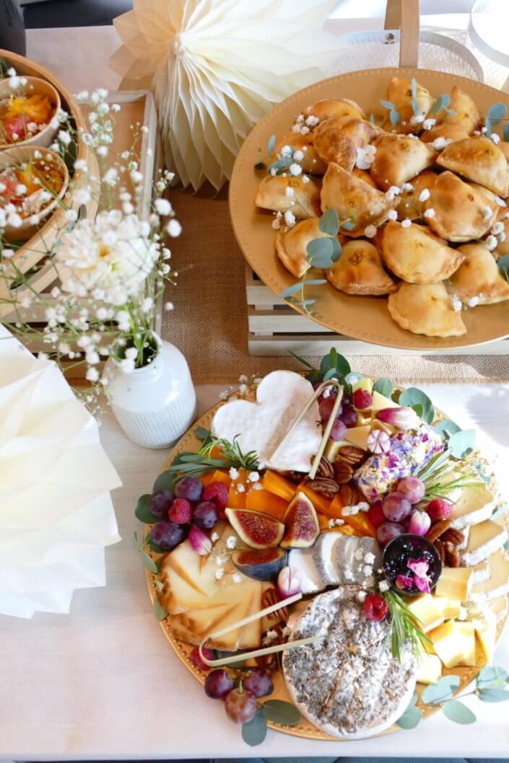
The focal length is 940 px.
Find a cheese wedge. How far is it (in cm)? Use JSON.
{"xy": [483, 542], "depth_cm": 88.2}
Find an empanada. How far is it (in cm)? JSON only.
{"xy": [418, 254], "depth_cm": 88.9}
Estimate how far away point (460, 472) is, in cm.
91.8
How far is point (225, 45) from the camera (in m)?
1.027
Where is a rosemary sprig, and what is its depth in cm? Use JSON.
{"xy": [403, 627], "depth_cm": 83.5}
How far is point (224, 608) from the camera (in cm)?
87.3
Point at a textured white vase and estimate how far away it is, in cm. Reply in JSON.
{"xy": [154, 398], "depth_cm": 89.4}
